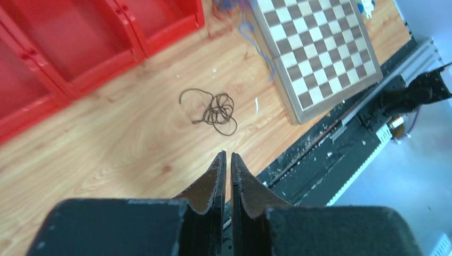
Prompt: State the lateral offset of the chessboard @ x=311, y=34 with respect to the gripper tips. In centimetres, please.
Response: Right by 17.5 centimeters.

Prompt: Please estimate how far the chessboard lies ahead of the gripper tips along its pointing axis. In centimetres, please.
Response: Roughly 39.0 centimeters.

